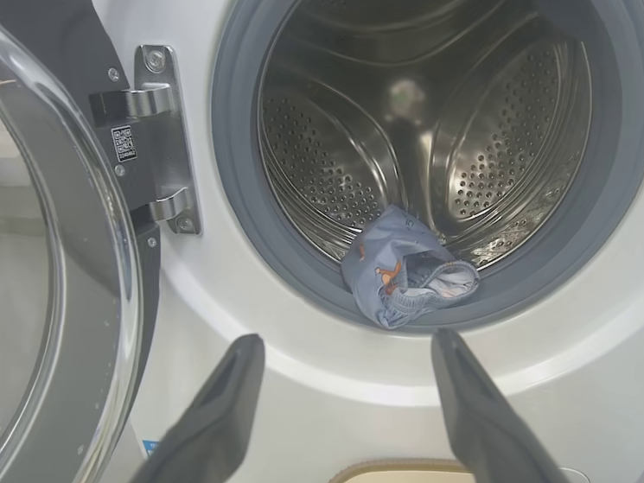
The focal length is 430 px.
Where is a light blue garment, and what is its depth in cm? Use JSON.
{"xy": [407, 279], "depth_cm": 41.4}
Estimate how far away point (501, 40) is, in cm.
58.8
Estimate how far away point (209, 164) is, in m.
0.341
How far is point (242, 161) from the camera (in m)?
0.336
